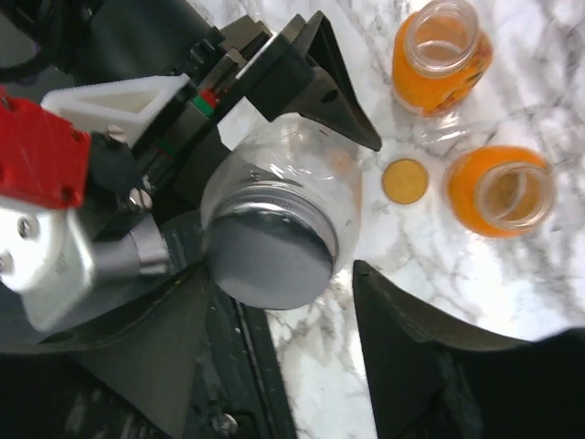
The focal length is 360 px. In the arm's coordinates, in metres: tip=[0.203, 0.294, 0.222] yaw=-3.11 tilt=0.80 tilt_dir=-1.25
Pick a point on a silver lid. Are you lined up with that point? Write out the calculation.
Silver lid: at (268, 258)
Going straight down, the gripper lands at: (280, 268)
Gap right in the image: about 0.000 m
Gap up in the image: about 0.007 m
Image right, in the arm's axes = (cos(yaw), sin(yaw)) = (cos(-3.11), sin(-3.11)) = (-1.000, -0.032)
Image up, in the arm's axes = (-sin(yaw), cos(yaw)) = (0.032, -1.000)
Move = gap right * image right + gap up * image up = 0.000 * (-1.000, -0.032) + 0.007 * (0.032, -1.000) = (0.000, -0.007) m
New position = tip + move = (0.203, 0.294) + (0.000, -0.007) = (0.203, 0.287) m
Length of the move = sqrt(0.000^2 + (-0.007)^2) = 0.007 m
Lined up (within 0.02 m)? 0.007 < 0.02, so yes
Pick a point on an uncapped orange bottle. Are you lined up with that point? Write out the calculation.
Uncapped orange bottle: at (441, 55)
Going straight down, the gripper lands at: (280, 268)
Gap right in the image: about 0.068 m
Gap up in the image: about 0.107 m
Image right, in the arm's axes = (cos(yaw), sin(yaw)) = (cos(-3.11), sin(-3.11)) = (-1.000, -0.032)
Image up, in the arm's axes = (-sin(yaw), cos(yaw)) = (0.032, -1.000)
Move = gap right * image right + gap up * image up = 0.068 * (-1.000, -0.032) + 0.107 * (0.032, -1.000) = (-0.065, -0.109) m
New position = tip + move = (0.203, 0.294) + (-0.065, -0.109) = (0.138, 0.185) m
Length of the move = sqrt((-0.065)^2 + (-0.109)^2) = 0.127 m
Lined up (within 0.02 m)? 0.127 >= 0.02, so no
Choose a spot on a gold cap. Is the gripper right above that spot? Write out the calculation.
Gold cap: at (405, 180)
Going straight down, the gripper lands at: (280, 268)
Gap right in the image: about 0.051 m
Gap up in the image: about 0.035 m
Image right, in the arm's axes = (cos(yaw), sin(yaw)) = (cos(-3.11), sin(-3.11)) = (-1.000, -0.032)
Image up, in the arm's axes = (-sin(yaw), cos(yaw)) = (0.032, -1.000)
Move = gap right * image right + gap up * image up = 0.051 * (-1.000, -0.032) + 0.035 * (0.032, -1.000) = (-0.050, -0.037) m
New position = tip + move = (0.203, 0.294) + (-0.050, -0.037) = (0.153, 0.257) m
Length of the move = sqrt((-0.050)^2 + (-0.037)^2) = 0.062 m
Lined up (within 0.02 m)? 0.062 >= 0.02, so no
